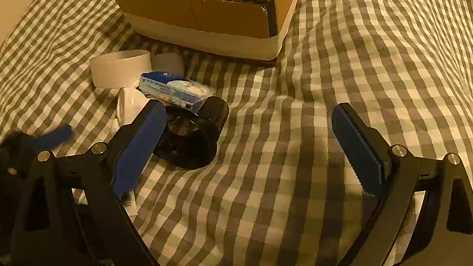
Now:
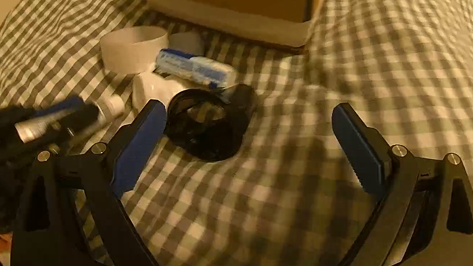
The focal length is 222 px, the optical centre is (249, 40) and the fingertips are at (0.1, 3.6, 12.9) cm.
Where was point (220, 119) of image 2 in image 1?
[198, 130]
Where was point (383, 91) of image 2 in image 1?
[344, 97]
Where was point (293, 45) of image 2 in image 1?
[264, 58]
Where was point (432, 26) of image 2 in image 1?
[401, 28]
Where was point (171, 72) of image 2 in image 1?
[152, 94]
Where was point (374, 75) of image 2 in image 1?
[337, 83]
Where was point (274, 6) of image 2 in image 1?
[241, 25]
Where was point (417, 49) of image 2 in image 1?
[381, 54]
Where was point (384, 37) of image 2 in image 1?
[349, 45]
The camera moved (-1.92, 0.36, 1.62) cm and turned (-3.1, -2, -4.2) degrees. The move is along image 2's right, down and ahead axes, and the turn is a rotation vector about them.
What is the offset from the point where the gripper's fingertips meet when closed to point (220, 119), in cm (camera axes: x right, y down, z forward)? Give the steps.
Match in image 1: (198, 130)
Lens distortion: too large to triangulate
Depth ≈ 14.4 cm
Right of the camera ≈ -2.0 cm
Down from the camera ≈ 5.5 cm
From the fingertips = (right, down, depth) - fingertips = (-2.0, 5.5, 14.4) - (0.1, 3.6, 12.9) = (-2.1, 1.9, 1.5) cm
Between the fingers? no
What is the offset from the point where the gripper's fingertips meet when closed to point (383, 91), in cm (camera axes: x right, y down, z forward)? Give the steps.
Match in image 1: (344, 97)
Lens distortion: too large to triangulate
Depth ≈ 11.8 cm
Right of the camera ≈ 8.4 cm
Down from the camera ≈ 3.2 cm
From the fingertips = (right, down, depth) - fingertips = (8.4, 3.2, 11.8) - (0.1, 3.6, 12.9) = (8.3, -0.4, -1.1) cm
Between the fingers? no
